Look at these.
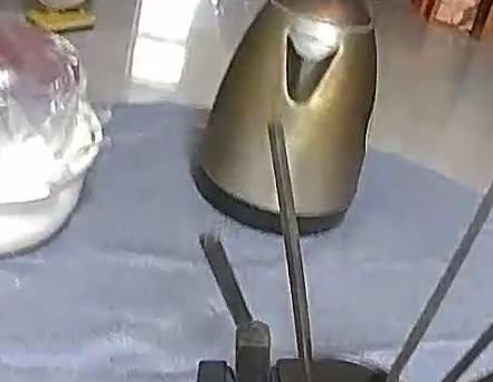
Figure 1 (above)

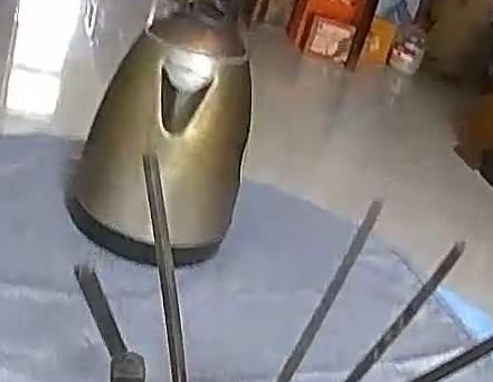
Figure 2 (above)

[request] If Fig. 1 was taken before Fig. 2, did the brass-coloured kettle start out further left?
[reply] No
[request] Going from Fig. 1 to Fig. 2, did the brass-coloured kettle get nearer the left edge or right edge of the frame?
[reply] Left edge
